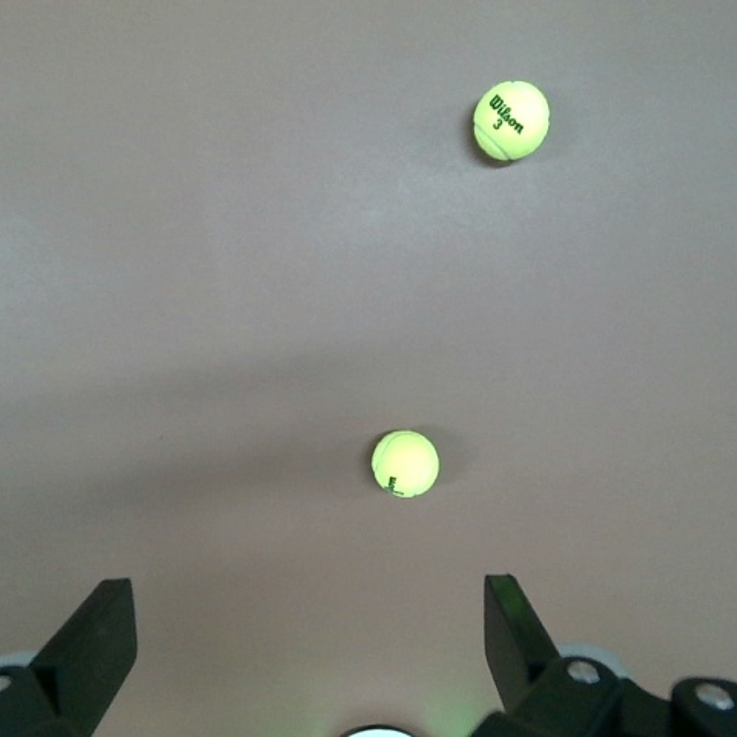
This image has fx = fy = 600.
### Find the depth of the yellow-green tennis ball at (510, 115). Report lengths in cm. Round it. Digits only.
52

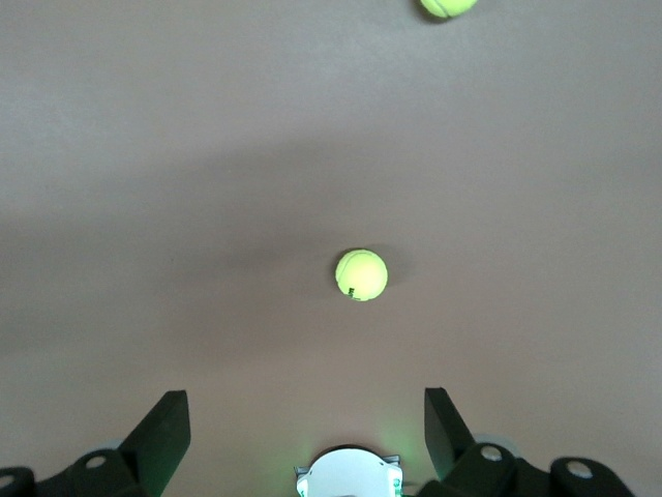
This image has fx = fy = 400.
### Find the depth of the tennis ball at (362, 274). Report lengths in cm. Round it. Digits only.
50

